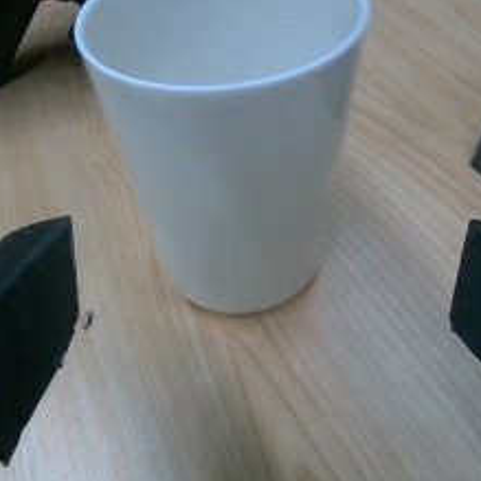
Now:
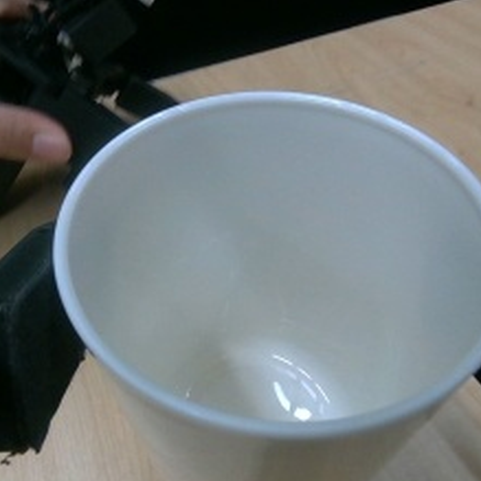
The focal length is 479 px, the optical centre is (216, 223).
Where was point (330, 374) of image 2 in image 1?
hidden
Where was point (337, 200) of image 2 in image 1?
out of view
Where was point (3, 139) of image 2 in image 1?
out of view
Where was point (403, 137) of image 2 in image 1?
out of view
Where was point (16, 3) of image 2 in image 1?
out of view
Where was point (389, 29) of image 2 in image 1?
out of view
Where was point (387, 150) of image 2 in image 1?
out of view
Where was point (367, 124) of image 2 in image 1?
out of view
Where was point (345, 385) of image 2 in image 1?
hidden
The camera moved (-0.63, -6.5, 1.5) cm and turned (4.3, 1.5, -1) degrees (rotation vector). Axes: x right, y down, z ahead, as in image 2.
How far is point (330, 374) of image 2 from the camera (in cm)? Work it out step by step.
In image 1: hidden, so can't triangulate
Estimated depth: about 14.0 cm
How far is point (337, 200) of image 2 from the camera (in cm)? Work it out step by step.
In image 1: out of view, so can't triangulate
Estimated depth: about 11.1 cm
